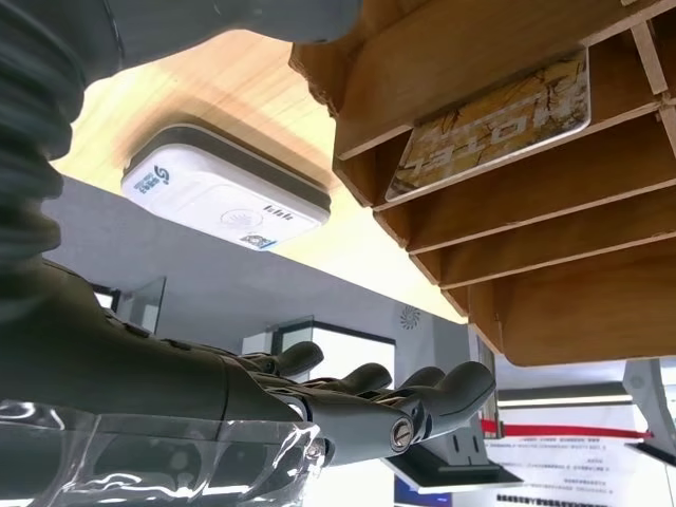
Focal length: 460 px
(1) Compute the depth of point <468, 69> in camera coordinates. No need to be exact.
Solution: Maybe 13 cm.
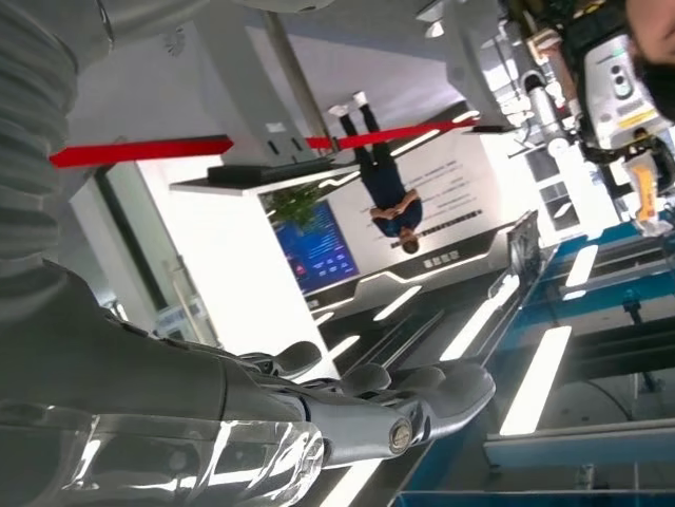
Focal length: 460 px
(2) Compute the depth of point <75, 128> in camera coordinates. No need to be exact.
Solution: Maybe 272 cm.
